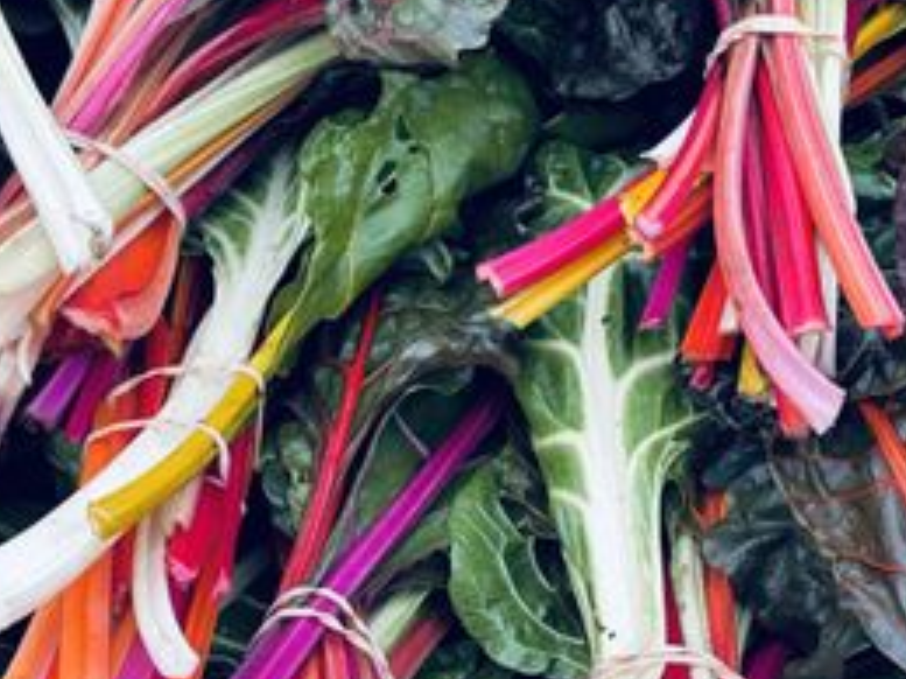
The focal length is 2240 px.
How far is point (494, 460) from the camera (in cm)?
82.7
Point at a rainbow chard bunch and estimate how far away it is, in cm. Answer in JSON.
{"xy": [253, 68], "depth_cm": 82.7}
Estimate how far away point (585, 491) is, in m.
0.779
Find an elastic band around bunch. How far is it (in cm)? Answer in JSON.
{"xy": [687, 663], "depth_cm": 74.6}
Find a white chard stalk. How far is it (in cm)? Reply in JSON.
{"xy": [169, 428], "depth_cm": 74.7}
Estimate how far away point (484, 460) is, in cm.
83.3
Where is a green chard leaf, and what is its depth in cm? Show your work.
Pixel: (603, 411)
Opposite edges: (575, 148), (599, 649)
Size in the image = √((599 - 575)² + (649 - 148)²) = 502 px
Actual size ≈ 17.8 cm
Depth = focal length × actual size / size in the image = 2240 × 17.8 / 502 = 79.4 cm
